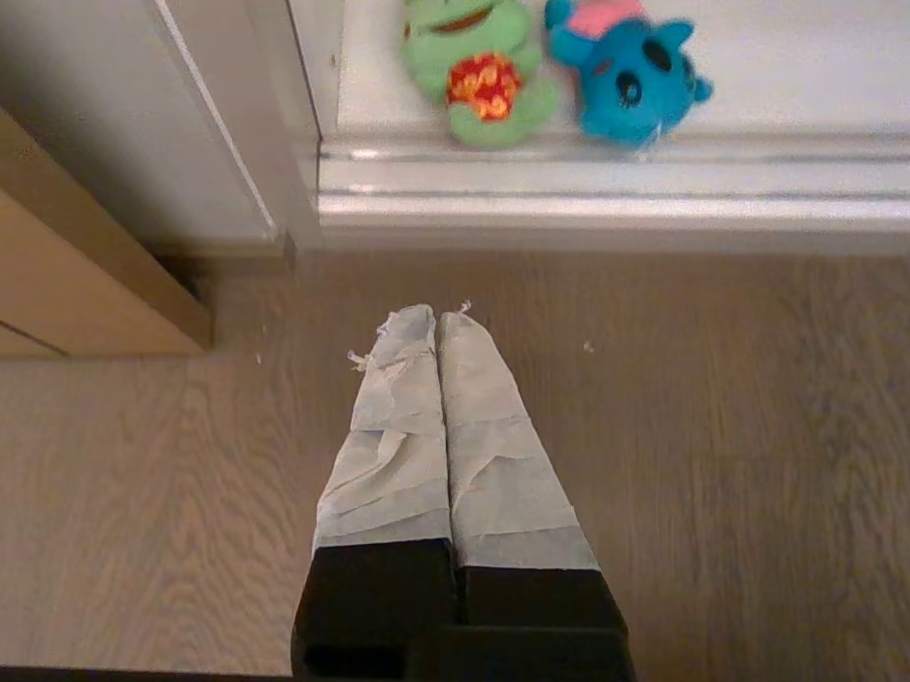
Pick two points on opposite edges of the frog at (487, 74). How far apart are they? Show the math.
Physical size ~ 12.3 cm
Edges: (410, 74), (535, 74)
Size in pixels = 535 - 410 = 125 px
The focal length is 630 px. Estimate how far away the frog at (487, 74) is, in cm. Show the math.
Distance = focal length * physical size / size in pixels = 630 * 12.3 / 125 = 62.0 cm
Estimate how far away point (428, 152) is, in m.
0.67
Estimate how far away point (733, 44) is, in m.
0.67
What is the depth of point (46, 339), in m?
0.60
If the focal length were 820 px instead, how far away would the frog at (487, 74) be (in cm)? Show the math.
Distance = focal length * physical size / size in pixels = 820 * 12.3 / 125 = 80.7 cm
